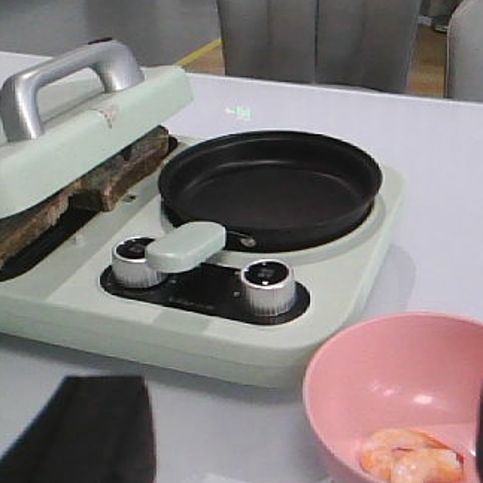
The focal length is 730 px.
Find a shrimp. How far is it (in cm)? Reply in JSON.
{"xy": [407, 458], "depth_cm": 36.7}
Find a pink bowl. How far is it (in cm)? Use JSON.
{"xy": [410, 368], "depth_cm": 41.3}
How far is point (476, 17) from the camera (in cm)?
120.8
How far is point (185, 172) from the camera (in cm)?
55.6
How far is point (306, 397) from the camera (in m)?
0.358
